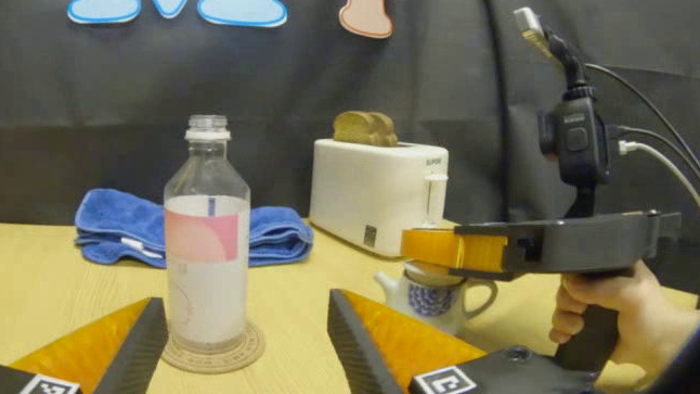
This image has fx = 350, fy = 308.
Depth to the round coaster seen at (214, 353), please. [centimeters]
24.4

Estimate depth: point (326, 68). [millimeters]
598

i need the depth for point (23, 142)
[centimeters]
34.0

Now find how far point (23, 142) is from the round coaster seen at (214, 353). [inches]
18.0

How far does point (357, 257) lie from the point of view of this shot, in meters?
0.507

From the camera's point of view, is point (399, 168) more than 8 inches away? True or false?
true

